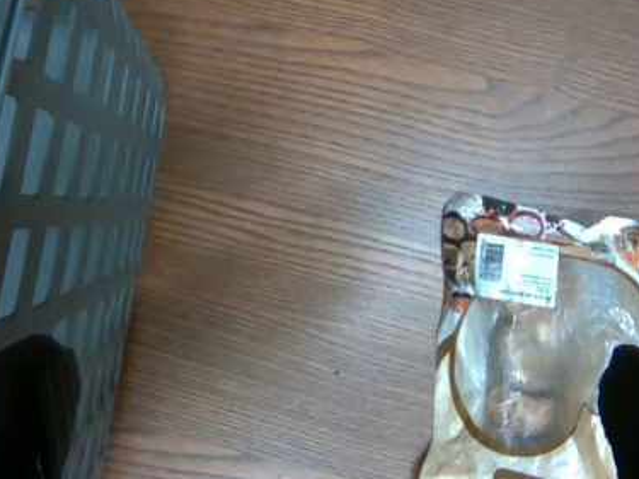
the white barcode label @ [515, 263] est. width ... 4.7 cm
